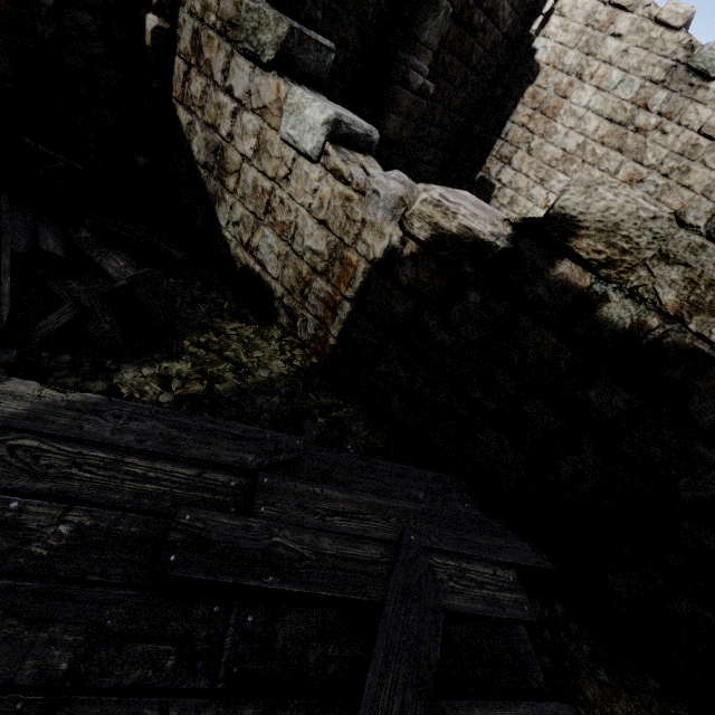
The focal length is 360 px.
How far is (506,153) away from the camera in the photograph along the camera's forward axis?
1070 cm

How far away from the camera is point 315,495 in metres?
2.60

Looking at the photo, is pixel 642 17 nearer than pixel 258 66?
No

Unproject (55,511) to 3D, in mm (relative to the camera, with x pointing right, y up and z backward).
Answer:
(-1644, -836, -1945)

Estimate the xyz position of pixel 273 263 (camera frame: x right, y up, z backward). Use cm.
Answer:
(-103, 116, -438)

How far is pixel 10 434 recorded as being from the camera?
2162mm

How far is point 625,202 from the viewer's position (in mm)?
2244

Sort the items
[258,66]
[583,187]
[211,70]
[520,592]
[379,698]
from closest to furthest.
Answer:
1. [379,698]
2. [583,187]
3. [520,592]
4. [258,66]
5. [211,70]

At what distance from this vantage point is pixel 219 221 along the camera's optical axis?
191 inches

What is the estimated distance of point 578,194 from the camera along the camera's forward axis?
93.7 inches

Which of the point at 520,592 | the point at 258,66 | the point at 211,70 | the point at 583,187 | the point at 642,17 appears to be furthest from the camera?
the point at 642,17

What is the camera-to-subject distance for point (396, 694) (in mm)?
1823

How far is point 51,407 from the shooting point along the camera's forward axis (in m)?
2.36

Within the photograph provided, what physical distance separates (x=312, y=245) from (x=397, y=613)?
11.1ft

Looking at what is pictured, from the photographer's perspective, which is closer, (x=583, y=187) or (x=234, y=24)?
(x=583, y=187)

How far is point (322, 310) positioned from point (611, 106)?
10243mm

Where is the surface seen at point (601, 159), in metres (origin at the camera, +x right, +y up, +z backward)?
(6.41, 5.21, -9.39)

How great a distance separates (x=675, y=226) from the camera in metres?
2.15

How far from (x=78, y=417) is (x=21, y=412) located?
298 millimetres

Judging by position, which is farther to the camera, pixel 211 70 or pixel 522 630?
pixel 211 70

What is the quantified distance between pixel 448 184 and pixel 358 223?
9.88 m

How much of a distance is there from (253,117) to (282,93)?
0.52m

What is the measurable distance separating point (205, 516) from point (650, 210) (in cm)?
326
